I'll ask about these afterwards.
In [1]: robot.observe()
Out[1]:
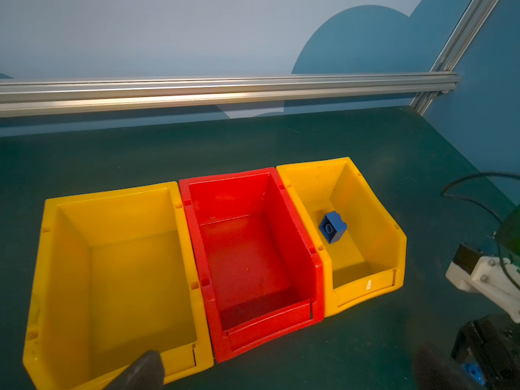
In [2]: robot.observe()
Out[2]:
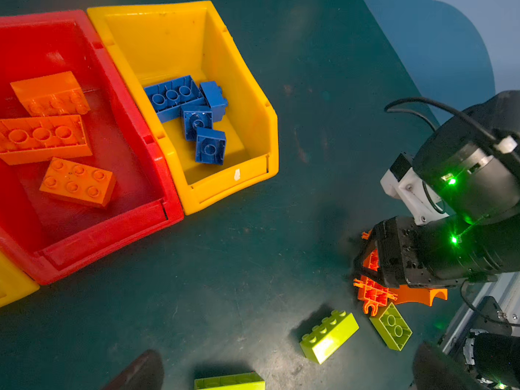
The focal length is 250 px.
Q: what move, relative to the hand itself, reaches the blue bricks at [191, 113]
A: Left 98 mm, then up 56 mm, then forward 227 mm.
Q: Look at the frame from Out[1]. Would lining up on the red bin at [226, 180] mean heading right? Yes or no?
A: No.
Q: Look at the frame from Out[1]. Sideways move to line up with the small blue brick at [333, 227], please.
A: Right 73 mm.
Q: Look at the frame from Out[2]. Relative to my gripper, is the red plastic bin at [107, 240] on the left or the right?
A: Left.
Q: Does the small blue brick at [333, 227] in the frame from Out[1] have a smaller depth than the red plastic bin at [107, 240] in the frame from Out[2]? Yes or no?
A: No.
